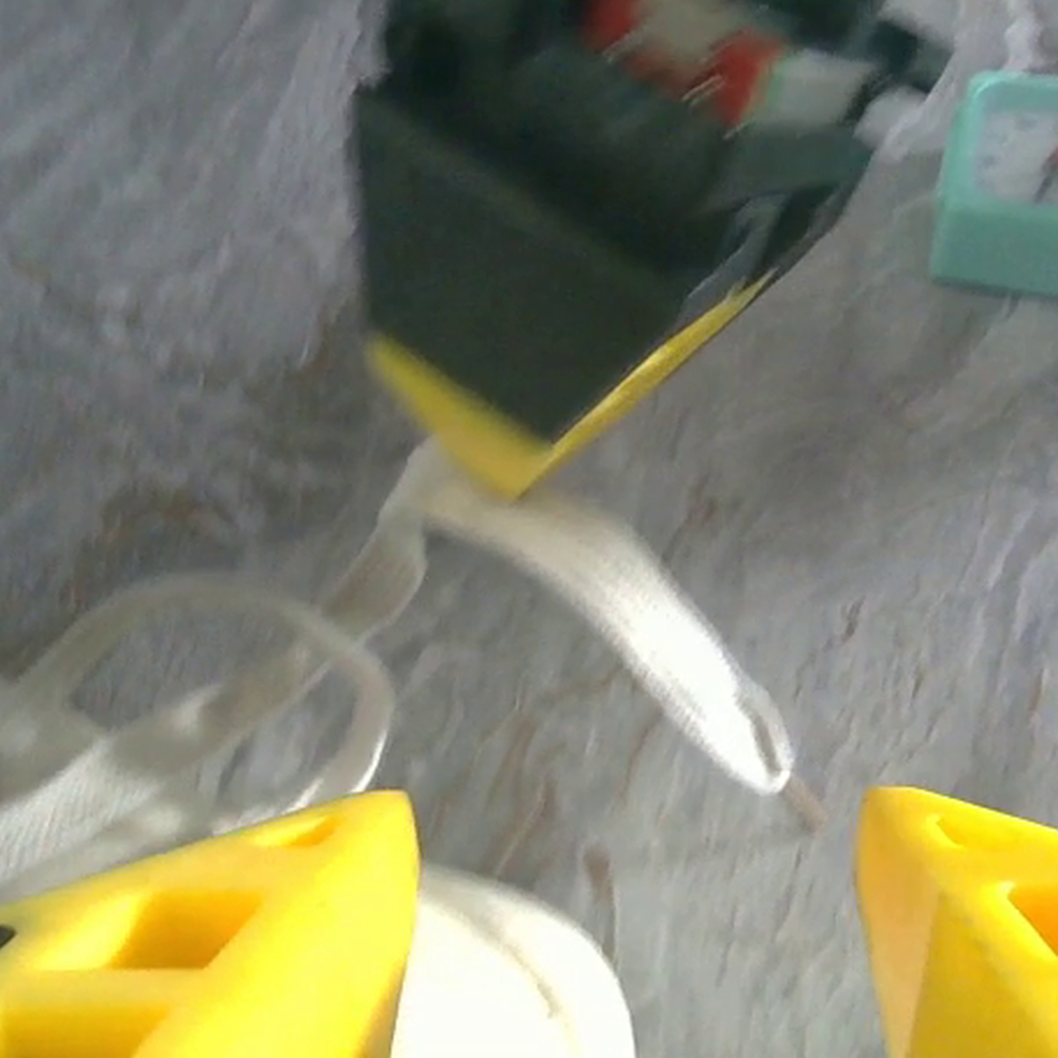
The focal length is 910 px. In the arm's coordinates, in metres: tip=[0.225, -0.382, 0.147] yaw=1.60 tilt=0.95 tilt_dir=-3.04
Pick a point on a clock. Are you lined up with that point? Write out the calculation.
Clock: pixel (1056, 200)
Spot straight below the gripper: (701, 931)
Error right in the image ≈ 0.109 m
Error up in the image ≈ 0.184 m
Image right, in the arm's axes = (cos(yaw), sin(yaw)) = (cos(1.60), sin(1.60)) = (-0.029, 1.000)
Image up, in the arm's axes = (-sin(yaw), cos(yaw)) = (-1.000, -0.029)
Move = error right * image right + error up * image up = 0.109 * (-0.029, 1.000) + 0.184 * (-1.000, -0.029) = (-0.187, 0.104) m
Target = tip + move = (0.225, -0.382) + (-0.187, 0.104) = (0.038, -0.278) m
Length of the move = sqrt((-0.187)^2 + 0.104^2) = 0.214 m
Lined up (within 0.02 m)? 0.214 >= 0.02, so no
